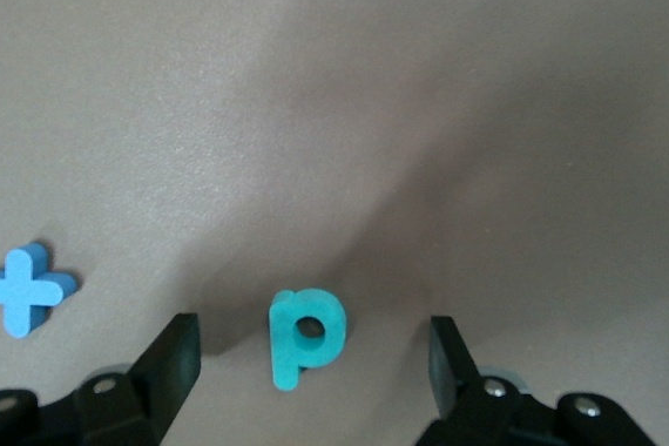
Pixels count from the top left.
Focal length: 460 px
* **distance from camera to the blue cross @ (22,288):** 15 cm
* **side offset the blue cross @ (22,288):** Left 9 cm
